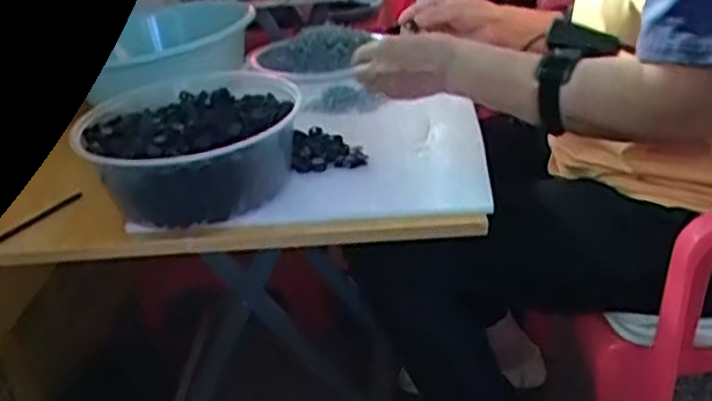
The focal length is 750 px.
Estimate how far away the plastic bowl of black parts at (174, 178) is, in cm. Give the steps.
Edges: (69, 140), (299, 106)
Real span ≈ 25.1 cm
Span in pixels = sqrt((299 - 69)^2 + (140 - 106)^2) = 232 px
Distance from the camera = focal length * real span / span in pixels = 750 * 25.1 / 232 = 81.1 cm
